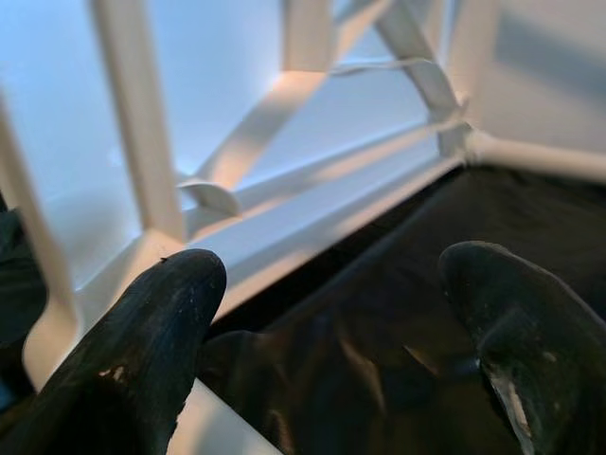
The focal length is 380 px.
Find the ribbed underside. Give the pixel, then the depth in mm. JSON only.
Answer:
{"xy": [237, 180], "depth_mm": 206}

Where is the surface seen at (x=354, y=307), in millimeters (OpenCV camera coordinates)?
(31, 53, 236)

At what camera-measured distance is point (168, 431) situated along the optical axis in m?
0.072

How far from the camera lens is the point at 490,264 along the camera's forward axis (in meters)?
0.081

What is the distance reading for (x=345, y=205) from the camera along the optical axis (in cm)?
34.2

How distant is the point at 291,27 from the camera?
233 millimetres

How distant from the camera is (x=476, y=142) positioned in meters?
0.505

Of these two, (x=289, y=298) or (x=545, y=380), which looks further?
(x=289, y=298)

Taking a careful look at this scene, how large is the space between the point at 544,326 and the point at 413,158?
395 millimetres

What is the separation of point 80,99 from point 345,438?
17.3cm

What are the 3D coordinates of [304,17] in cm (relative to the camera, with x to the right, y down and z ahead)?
(0.0, -12.2, 22.8)

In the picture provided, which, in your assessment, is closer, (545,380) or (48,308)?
(545,380)

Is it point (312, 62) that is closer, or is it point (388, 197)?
point (312, 62)

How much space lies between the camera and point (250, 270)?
0.850 feet

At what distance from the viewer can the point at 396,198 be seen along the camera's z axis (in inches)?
15.70

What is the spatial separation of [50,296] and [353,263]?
7.37 inches

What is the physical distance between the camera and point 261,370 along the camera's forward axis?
0.192 meters

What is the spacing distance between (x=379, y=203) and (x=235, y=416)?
268mm
